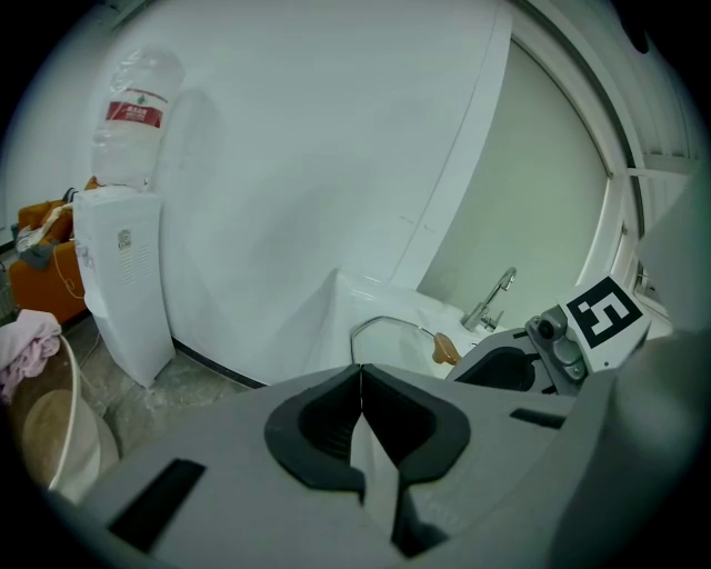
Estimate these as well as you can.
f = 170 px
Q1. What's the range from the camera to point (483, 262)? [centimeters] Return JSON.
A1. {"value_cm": 65.9}

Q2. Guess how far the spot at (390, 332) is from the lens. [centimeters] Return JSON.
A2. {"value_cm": 36.1}

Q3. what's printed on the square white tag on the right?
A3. blocky black-and-white fiducial marker

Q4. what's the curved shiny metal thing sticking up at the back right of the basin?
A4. a faucet

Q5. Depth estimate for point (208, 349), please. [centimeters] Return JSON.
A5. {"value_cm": 65.1}

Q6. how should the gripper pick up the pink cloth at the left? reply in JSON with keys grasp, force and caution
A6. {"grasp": "pinch a loose fold of the fabric", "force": "light but firm enough not to slip", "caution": "lift straight up so it doesn't drag the container under it"}

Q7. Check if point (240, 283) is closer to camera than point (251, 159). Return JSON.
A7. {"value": false}

